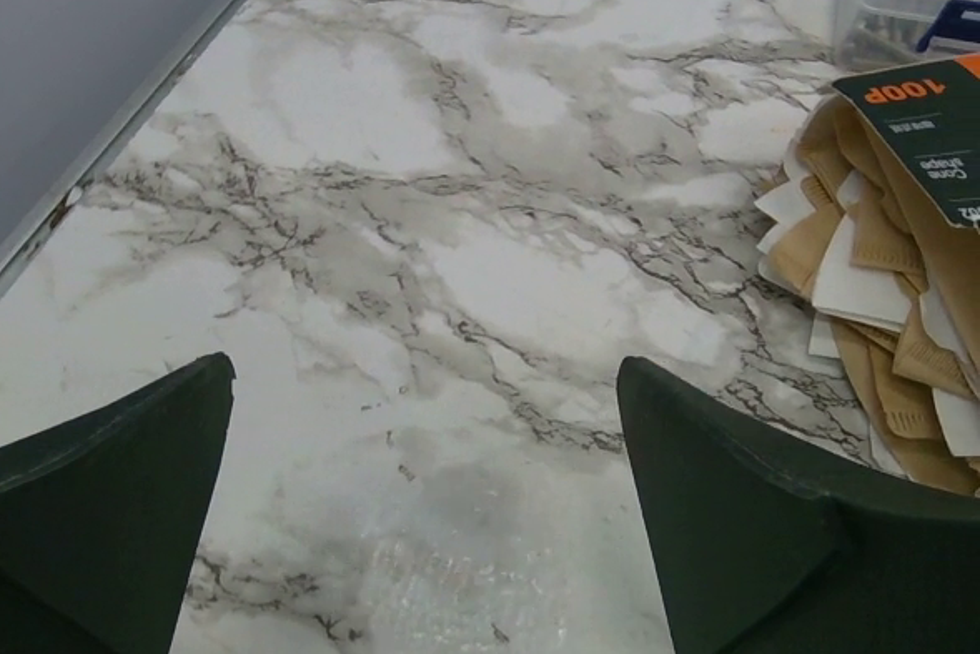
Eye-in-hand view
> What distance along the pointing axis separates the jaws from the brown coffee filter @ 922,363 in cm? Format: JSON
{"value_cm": 2.1}
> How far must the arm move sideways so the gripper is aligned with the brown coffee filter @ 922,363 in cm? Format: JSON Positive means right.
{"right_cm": 14.2}
